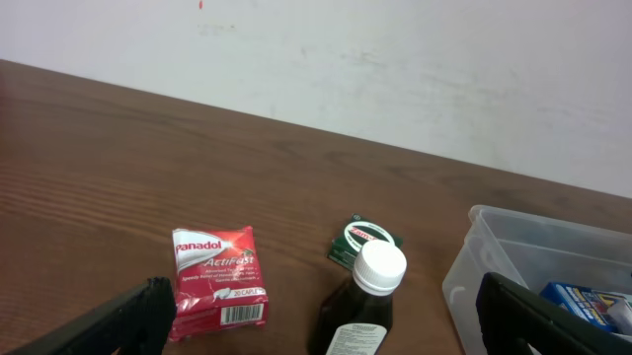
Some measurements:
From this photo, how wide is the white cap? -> The span of the white cap from edge to edge is 28 mm.
